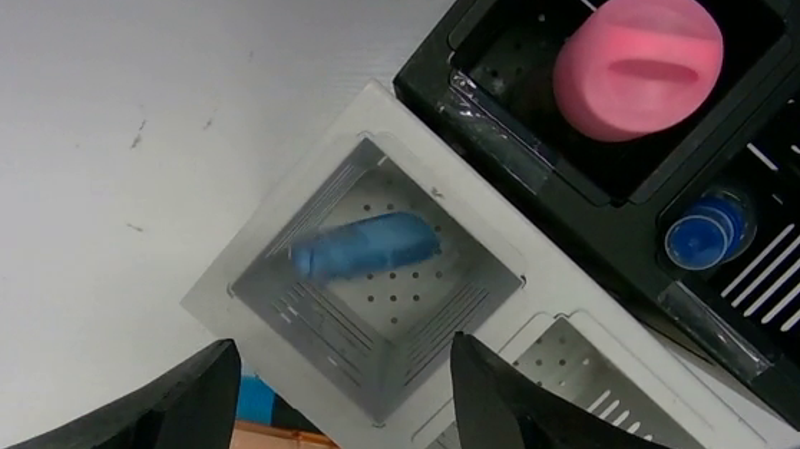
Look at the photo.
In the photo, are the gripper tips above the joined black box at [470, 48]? No.
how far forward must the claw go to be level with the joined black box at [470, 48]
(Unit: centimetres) Approximately 10.9 centimetres.
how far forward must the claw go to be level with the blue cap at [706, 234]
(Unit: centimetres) Approximately 4.6 centimetres.
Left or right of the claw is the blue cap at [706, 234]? The answer is right.
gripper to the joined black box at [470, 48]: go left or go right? Right, I think.
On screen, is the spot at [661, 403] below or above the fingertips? In the shot, the spot at [661, 403] is below the fingertips.
